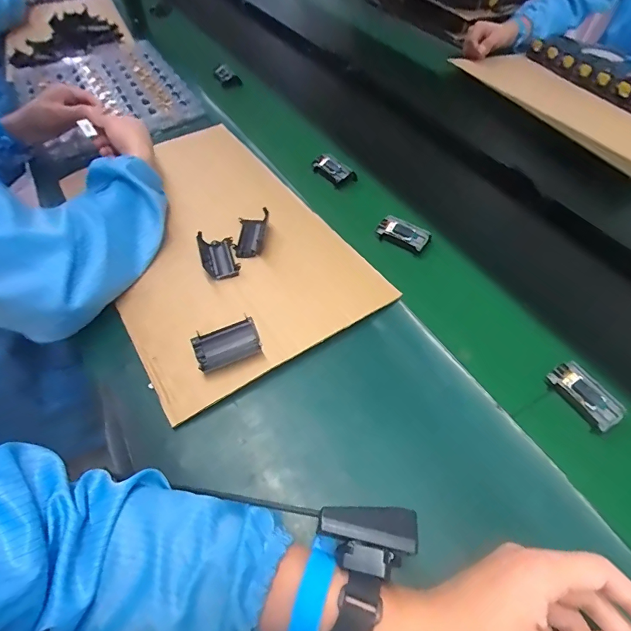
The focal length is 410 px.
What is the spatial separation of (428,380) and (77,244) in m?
0.418

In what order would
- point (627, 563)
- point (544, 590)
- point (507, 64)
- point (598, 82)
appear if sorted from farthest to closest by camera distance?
point (507, 64)
point (598, 82)
point (627, 563)
point (544, 590)

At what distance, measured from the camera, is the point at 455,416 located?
411mm

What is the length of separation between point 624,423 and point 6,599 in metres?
0.606

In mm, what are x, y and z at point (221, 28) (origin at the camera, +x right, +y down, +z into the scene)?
(-218, -664, 944)

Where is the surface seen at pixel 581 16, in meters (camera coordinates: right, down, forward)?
(0.695, -0.781, 1.065)

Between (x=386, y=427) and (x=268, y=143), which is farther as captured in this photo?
(x=268, y=143)

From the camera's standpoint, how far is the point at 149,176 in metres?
0.587

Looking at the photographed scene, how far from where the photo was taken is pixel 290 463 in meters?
0.387

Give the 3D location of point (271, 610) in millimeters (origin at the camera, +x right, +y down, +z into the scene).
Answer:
(-29, 194, 268)

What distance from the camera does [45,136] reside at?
2.370 ft

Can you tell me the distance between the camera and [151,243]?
546mm

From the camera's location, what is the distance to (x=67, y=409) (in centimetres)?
67.7

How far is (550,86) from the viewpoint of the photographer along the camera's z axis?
3.460 ft

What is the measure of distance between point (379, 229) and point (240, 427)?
13.16 inches

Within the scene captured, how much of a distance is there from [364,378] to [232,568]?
22.3 cm

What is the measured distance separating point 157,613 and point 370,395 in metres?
0.253

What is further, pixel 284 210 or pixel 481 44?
pixel 481 44

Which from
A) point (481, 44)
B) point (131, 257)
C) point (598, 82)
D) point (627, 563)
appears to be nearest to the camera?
point (627, 563)

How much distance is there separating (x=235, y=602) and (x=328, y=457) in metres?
0.154

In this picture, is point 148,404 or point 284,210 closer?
point 148,404

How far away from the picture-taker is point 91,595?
26.9cm

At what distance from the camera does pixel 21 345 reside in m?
0.567
